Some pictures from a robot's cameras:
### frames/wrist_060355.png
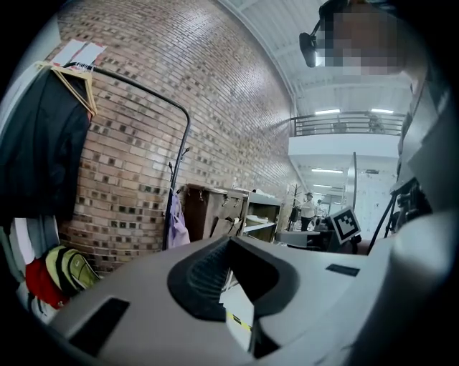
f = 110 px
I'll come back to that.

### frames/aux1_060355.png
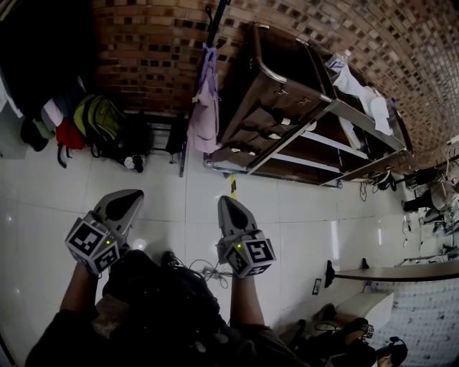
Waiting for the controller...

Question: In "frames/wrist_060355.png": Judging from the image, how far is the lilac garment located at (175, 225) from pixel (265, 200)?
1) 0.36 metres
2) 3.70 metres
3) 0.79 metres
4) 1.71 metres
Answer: 3

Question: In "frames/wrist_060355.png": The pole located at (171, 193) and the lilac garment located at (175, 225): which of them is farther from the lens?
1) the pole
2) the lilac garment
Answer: 1

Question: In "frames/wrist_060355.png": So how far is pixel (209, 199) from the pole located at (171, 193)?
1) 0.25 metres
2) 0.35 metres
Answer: 1

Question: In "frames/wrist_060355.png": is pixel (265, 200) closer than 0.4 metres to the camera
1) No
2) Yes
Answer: 1

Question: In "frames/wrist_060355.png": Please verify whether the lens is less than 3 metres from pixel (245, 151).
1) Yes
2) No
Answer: 1

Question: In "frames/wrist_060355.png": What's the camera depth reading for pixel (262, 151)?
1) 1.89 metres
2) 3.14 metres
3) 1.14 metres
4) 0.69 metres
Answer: 1

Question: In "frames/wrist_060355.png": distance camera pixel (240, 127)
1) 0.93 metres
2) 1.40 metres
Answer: 2

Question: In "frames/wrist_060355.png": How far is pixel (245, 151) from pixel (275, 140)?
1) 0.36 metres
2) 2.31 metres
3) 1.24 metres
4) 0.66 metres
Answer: 3

